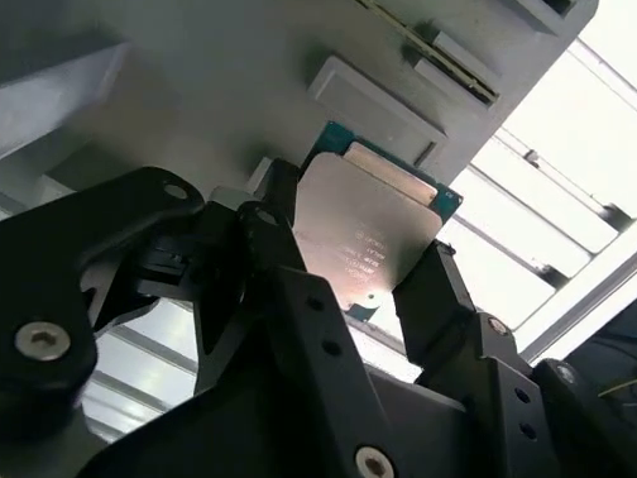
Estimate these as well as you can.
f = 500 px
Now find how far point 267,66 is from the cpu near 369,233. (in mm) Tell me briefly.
Straight-line distance, the cpu near 369,233 to point 267,66: 94 millimetres.
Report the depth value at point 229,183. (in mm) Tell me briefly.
Point 229,183 sits 222 millimetres from the camera.
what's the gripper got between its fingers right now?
a cpu chip
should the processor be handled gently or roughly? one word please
gently
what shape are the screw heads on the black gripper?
the screw heads are round.
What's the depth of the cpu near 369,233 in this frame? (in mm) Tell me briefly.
Seen from the camera, the cpu near 369,233 lies at a depth of 142 millimetres.
